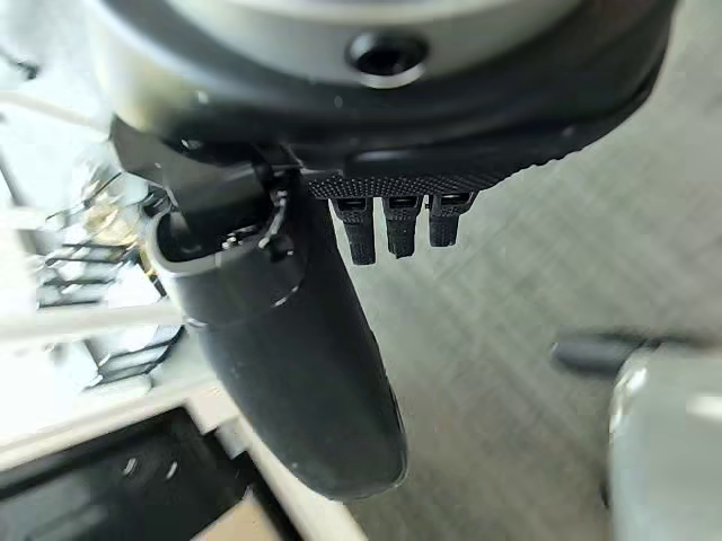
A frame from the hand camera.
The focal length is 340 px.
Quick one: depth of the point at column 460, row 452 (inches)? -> 24.5
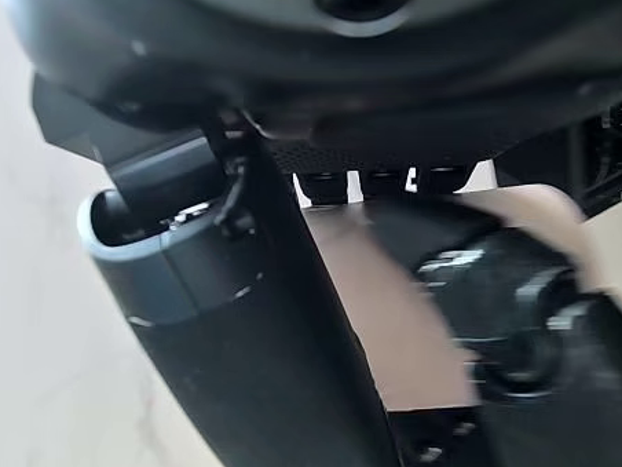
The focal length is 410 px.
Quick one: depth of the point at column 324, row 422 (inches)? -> 2.7
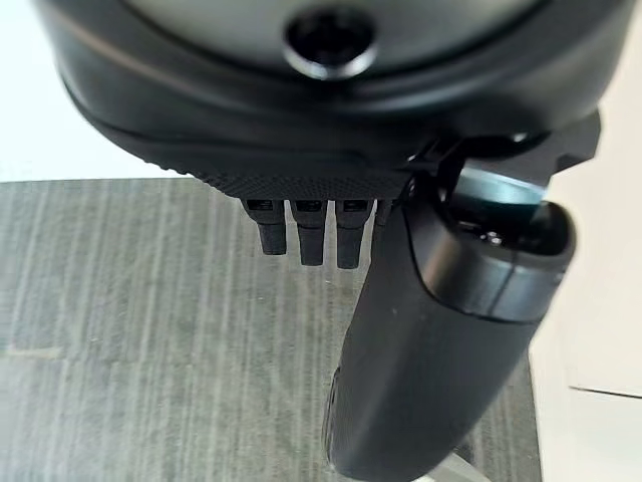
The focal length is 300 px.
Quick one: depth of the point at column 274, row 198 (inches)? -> 3.6
